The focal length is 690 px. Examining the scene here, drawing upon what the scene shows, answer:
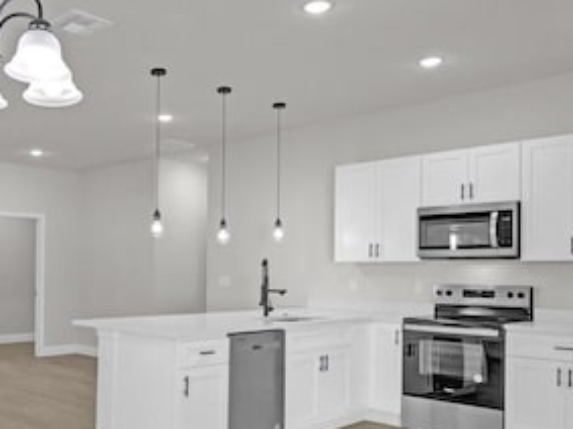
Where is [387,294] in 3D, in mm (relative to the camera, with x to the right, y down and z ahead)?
(889, 743, 6482)

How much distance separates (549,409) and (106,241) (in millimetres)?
6420

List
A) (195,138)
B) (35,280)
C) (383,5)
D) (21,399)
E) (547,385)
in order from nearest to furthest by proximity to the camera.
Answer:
1. (383,5)
2. (547,385)
3. (21,399)
4. (195,138)
5. (35,280)

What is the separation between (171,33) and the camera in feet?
14.6

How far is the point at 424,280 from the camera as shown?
6.29 meters

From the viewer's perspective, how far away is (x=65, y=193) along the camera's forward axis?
9.89 m

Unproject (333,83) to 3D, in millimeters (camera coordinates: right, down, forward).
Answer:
(332, -1018, 5724)

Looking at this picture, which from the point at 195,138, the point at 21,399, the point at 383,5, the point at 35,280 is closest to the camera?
the point at 383,5

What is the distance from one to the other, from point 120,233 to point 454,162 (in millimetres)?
5120

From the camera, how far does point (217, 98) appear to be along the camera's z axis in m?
6.04

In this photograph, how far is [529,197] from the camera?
553 centimetres

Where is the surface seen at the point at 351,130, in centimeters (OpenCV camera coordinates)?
(58, -78, 689)

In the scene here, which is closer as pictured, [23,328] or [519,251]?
[519,251]

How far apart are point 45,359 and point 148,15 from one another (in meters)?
6.33

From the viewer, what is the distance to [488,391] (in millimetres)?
5338

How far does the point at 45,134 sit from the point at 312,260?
325cm

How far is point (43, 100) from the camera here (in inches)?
108

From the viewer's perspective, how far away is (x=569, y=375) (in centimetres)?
503

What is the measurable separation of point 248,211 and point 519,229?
2.97 m

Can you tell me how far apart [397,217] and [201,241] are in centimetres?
432

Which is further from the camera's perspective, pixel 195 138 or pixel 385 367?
pixel 195 138

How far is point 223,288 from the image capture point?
7727mm

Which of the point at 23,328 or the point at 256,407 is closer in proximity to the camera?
the point at 256,407
